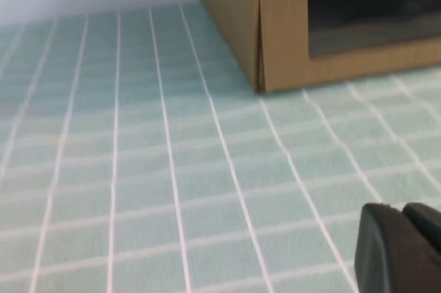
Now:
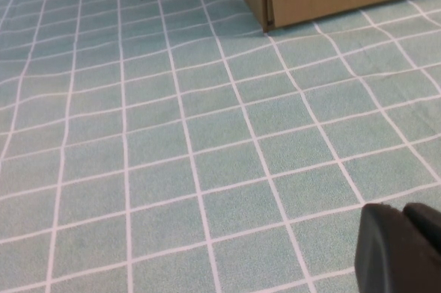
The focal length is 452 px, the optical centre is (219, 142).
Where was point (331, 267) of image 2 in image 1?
out of view
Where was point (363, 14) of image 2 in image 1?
[349, 85]
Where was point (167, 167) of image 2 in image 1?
[153, 219]
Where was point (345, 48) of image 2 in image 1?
[330, 116]
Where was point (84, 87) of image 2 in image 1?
[78, 134]
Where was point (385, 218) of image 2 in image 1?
on the gripper
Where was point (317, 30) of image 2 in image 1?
[305, 97]
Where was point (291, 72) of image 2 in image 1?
[279, 135]
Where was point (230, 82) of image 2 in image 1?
[220, 140]
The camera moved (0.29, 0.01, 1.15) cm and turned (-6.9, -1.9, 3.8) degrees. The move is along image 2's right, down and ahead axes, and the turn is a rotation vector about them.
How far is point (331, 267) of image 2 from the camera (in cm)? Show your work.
In image 1: out of view, so can't triangulate
Depth by eye ≈ 24.5 cm
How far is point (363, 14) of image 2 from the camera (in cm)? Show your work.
In image 1: (349, 85)
Lens distortion: small
Without the rotation = (349, 85) rotated by (6.9, 1.9, -3.8) degrees = (363, 18)
Shift in y = 18 - 14 = 4 px, too small to triangulate
Depth by eye ≈ 43.8 cm
